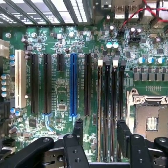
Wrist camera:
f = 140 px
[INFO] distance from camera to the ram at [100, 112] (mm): 204
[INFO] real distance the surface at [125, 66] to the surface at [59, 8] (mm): 115
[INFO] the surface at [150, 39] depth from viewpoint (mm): 194
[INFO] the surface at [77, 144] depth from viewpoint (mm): 94
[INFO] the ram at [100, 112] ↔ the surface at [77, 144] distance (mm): 114
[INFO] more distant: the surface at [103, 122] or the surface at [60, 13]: surface at [103, 122]
